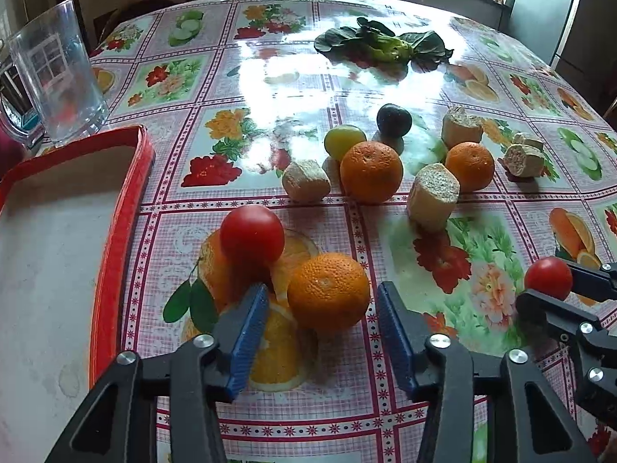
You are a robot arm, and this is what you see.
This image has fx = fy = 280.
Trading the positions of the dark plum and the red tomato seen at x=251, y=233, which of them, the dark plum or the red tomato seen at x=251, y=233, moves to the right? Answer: The red tomato.
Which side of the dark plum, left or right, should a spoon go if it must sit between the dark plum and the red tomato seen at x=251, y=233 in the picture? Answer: Left.
